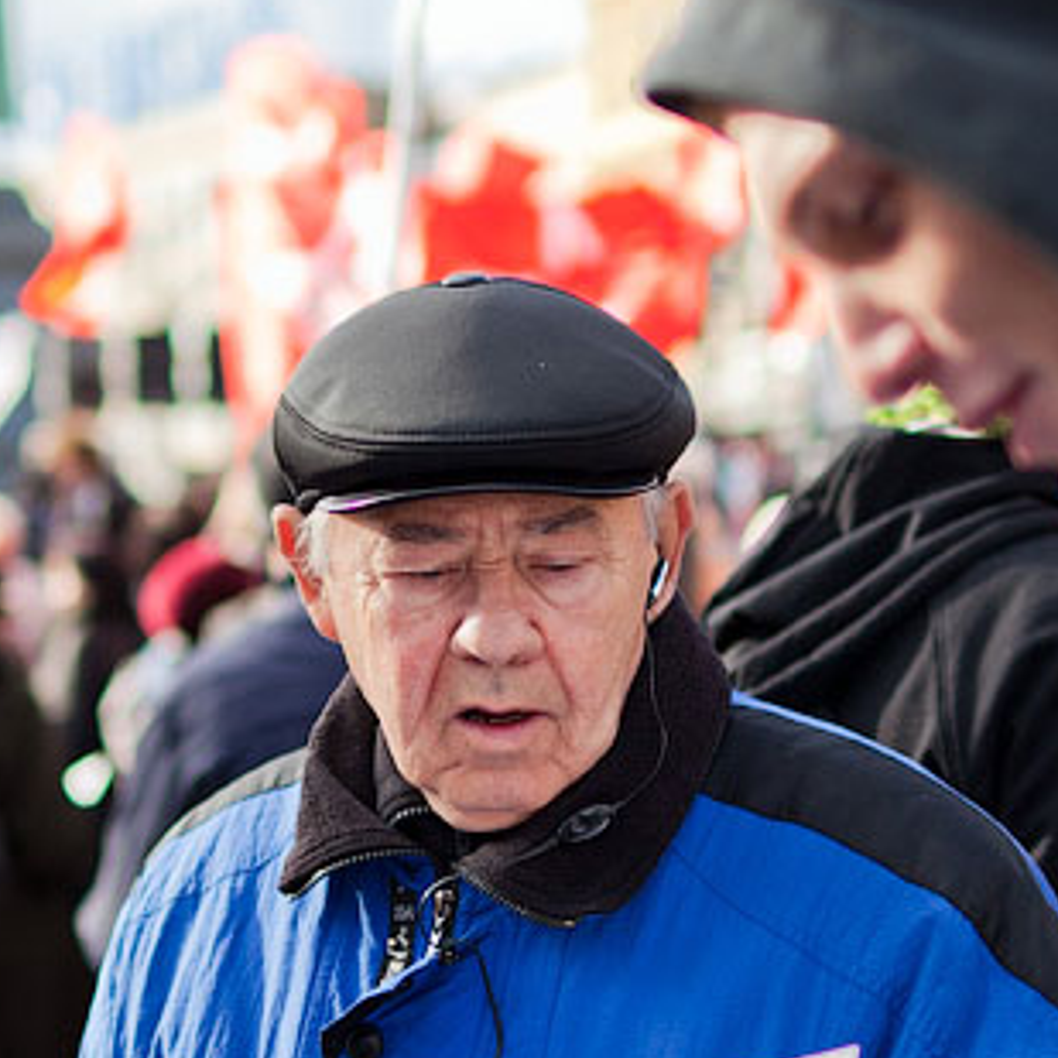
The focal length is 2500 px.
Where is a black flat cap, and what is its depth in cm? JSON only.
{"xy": [477, 398], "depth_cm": 138.6}
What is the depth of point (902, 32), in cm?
82.7
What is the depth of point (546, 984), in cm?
135.6
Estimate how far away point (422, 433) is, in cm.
138.4
